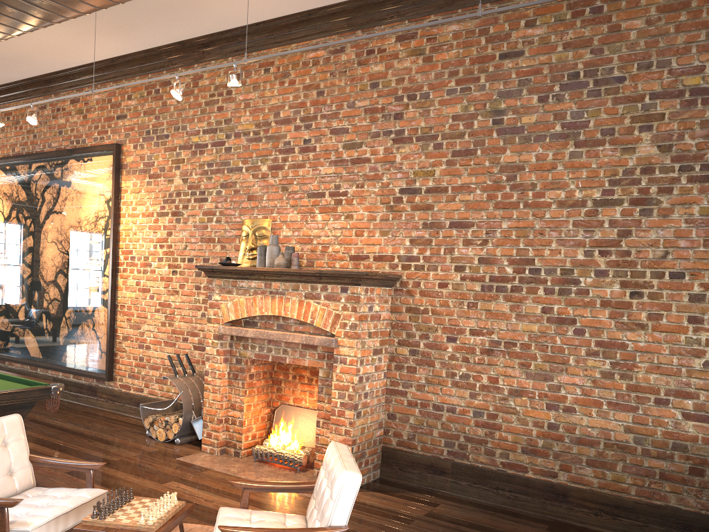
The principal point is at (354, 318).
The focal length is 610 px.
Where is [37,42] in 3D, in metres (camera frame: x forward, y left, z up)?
(7.14, 3.69, 3.20)

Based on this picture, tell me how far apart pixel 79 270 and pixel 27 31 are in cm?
372

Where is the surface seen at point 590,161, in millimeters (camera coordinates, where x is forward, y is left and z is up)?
(4727, -1820, 1206)

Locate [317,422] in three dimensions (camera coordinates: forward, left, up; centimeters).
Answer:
(560, 34, -95)

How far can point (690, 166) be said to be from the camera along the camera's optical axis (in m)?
4.37

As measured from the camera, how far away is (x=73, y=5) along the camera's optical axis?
443 centimetres

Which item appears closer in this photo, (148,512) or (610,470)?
(148,512)

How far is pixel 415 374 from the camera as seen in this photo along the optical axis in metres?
5.56

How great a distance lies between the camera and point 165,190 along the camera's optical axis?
7.30m

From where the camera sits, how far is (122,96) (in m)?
7.69

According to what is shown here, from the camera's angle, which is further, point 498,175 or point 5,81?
point 5,81

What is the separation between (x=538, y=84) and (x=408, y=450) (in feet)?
10.8

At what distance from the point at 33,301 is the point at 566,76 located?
7544 millimetres

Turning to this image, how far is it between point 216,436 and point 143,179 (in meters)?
3.40

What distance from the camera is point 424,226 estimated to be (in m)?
5.49

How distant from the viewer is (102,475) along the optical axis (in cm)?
537

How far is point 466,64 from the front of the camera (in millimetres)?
5259

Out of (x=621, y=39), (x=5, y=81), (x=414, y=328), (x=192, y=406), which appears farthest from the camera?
(x=5, y=81)

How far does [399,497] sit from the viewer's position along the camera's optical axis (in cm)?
522

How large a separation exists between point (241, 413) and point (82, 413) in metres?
2.79

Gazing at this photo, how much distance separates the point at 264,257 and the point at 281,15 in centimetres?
238

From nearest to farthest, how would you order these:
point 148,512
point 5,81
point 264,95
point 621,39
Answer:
point 148,512
point 621,39
point 264,95
point 5,81

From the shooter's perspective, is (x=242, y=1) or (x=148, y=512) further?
(x=242, y=1)
